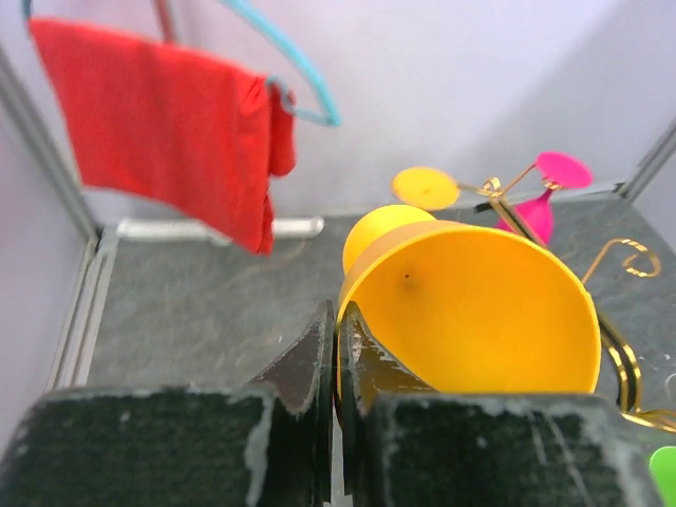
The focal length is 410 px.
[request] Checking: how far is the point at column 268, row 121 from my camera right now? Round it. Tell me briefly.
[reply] 41 centimeters or so.
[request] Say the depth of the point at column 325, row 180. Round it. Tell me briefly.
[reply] Approximately 77 centimeters.
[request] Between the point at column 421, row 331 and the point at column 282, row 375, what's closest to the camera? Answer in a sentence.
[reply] The point at column 282, row 375 is closer to the camera.
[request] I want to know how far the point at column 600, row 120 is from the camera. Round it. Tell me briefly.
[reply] Looks like 79 centimeters.
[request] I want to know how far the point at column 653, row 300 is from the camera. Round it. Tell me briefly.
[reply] Somewhere near 76 centimeters.
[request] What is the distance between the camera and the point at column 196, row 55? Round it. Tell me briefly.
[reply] Around 40 centimeters.
